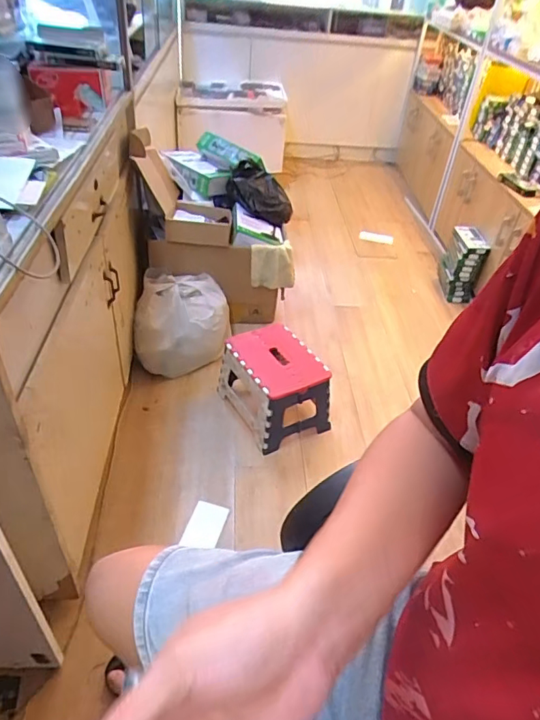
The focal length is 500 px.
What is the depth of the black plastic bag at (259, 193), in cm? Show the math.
Edges: (230, 175), (292, 214)
Actual size ≈ 26.2 cm
Size in the image = √((292 - 230)² + (214 - 175)²) = 73 px
Depth = focal length · actual size / size in the image = 500 · 26.2 / 73 = 179.5 cm
